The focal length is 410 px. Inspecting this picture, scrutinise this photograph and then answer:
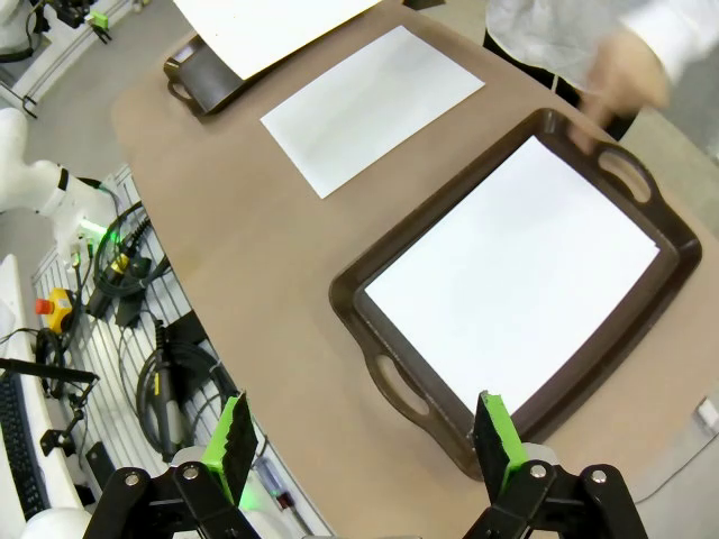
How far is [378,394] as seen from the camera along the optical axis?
1.469 feet

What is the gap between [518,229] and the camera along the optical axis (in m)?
0.460

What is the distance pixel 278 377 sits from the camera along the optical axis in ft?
1.583

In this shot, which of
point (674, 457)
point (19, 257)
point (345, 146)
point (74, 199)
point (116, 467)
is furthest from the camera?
point (19, 257)

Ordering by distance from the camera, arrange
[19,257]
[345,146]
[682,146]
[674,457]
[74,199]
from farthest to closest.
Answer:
1. [19,257]
2. [682,146]
3. [74,199]
4. [345,146]
5. [674,457]

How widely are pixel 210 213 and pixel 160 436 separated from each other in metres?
0.388

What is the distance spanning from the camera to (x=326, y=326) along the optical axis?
488mm

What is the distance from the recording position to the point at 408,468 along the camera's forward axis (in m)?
0.414

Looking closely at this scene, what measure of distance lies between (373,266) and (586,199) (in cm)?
28.3

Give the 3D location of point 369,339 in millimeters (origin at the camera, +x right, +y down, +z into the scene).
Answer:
(8, 67, 457)

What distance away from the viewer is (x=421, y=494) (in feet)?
1.314

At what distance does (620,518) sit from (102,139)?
290.3 centimetres

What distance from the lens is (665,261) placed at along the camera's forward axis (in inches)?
15.67

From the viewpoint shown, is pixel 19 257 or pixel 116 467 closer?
pixel 116 467

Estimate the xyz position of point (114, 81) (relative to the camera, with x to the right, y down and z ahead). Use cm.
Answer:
(-187.2, -150.3, 239.1)

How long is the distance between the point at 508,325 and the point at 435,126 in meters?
0.291

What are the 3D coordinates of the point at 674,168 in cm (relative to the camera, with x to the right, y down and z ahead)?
(120.3, -43.0, 118.8)

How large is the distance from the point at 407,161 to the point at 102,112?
2.780 metres

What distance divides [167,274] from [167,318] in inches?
3.58

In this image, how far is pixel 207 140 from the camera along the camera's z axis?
0.643m

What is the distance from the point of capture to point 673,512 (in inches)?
14.10

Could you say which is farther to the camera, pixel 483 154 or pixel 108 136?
pixel 108 136
